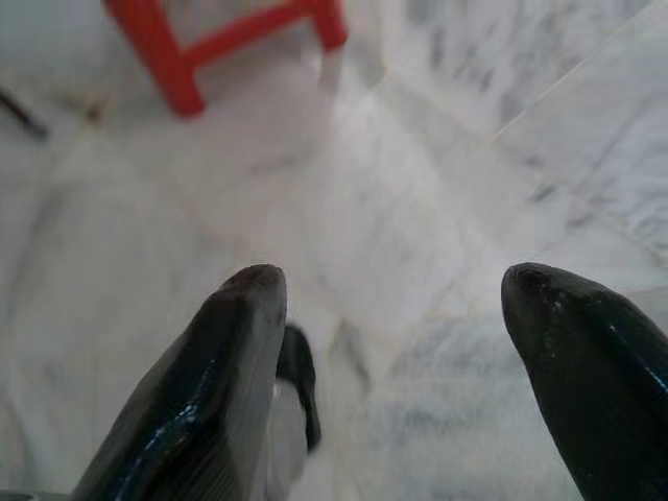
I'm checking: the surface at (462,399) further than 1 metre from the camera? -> No.
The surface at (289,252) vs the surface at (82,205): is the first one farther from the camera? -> No.
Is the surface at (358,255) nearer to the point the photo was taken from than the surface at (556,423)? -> No.
